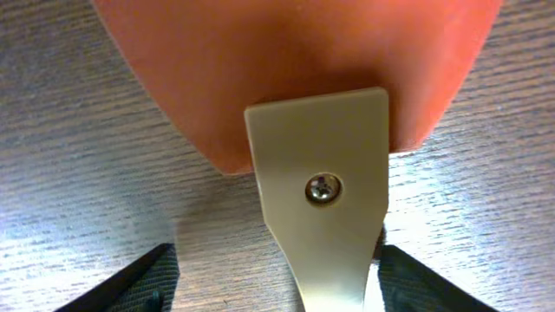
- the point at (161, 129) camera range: 86 millimeters
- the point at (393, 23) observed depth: 62 millimeters
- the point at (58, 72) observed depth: 81 millimeters
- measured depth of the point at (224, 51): 65 millimeters
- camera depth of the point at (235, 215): 95 millimeters
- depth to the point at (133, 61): 67 millimeters
